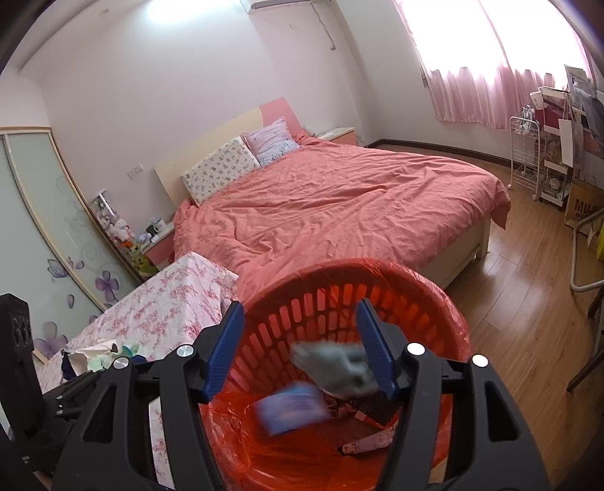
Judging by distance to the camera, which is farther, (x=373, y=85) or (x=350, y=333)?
(x=373, y=85)

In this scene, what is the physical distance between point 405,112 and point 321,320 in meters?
2.634

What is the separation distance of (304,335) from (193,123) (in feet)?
7.284

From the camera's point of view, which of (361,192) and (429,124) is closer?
(361,192)

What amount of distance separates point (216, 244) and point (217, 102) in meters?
1.634

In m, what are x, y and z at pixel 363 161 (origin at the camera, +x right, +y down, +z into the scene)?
(0.349, -0.477, 1.217)

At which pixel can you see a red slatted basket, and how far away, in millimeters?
(446,302), 177 millimeters

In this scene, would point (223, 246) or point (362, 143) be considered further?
point (362, 143)

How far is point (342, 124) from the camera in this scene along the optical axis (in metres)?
2.449

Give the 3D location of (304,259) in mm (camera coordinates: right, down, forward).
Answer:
(11, 39, 698)

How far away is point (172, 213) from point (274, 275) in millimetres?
1847

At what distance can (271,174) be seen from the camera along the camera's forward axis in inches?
66.31

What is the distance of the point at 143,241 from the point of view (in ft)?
5.791

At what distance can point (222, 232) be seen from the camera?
1.121 m

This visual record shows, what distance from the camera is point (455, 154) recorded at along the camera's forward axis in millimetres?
1832

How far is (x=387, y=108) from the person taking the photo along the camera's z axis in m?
2.269

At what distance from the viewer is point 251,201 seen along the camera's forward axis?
1.351 metres

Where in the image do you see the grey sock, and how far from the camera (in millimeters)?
[336, 365], 176 millimeters

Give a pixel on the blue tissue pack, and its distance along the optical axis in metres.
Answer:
[288, 412], 0.215 metres

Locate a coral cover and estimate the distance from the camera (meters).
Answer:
(340,212), 0.868 meters

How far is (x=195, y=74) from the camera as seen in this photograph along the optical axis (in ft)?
5.270
